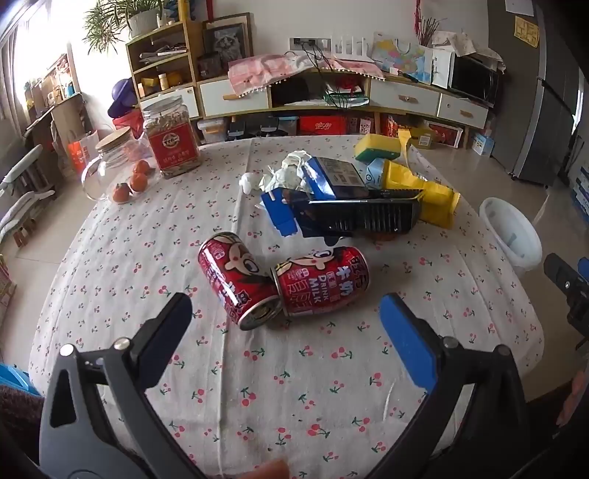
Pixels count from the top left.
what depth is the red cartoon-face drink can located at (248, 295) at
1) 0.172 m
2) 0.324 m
1)
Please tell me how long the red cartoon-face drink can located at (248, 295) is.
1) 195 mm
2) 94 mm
2)
